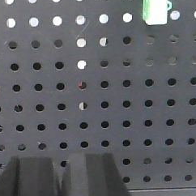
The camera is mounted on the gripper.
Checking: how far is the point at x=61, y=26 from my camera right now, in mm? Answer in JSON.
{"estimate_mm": 271}
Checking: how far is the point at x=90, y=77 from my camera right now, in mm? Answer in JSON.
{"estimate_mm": 287}
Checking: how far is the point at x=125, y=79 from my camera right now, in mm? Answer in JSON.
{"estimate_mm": 291}
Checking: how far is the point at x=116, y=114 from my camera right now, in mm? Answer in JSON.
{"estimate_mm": 300}
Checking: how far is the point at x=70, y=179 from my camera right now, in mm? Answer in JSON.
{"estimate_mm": 98}
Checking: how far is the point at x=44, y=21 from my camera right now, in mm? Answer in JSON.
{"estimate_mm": 269}
